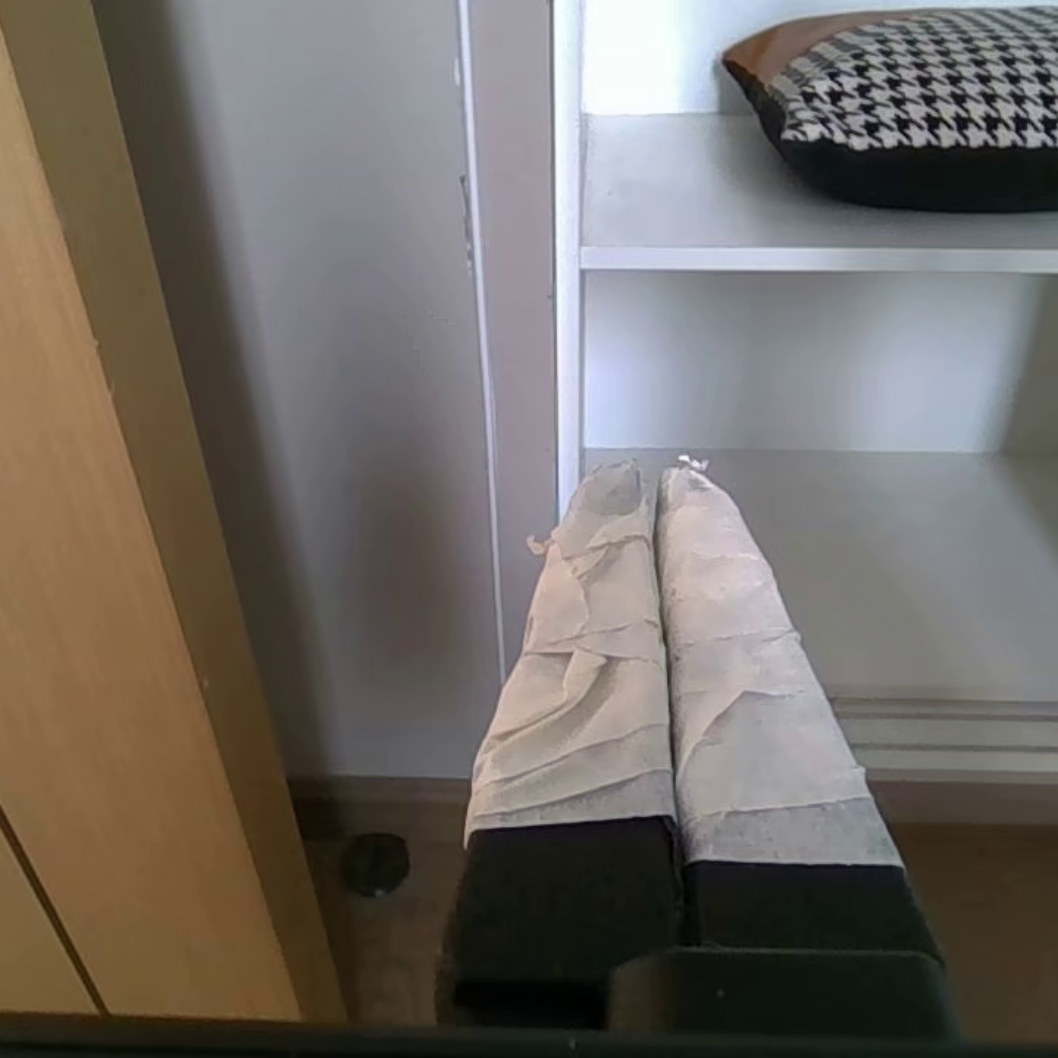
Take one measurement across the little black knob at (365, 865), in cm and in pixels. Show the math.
Actual size ~ 6.7 cm
Edge pixels: (338, 865), (410, 865)
Apparent size = 410 - 338 = 72 px
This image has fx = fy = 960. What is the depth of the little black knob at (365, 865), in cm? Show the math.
Depth = focal length * actual size / apparent size = 960 * 6.7 / 72 = 89.3 cm
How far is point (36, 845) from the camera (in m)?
0.45
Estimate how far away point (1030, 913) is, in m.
0.85
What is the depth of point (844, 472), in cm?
129.4
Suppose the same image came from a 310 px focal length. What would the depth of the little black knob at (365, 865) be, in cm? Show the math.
Depth = focal length * actual size / apparent size = 310 * 6.7 / 72 = 28.8 cm
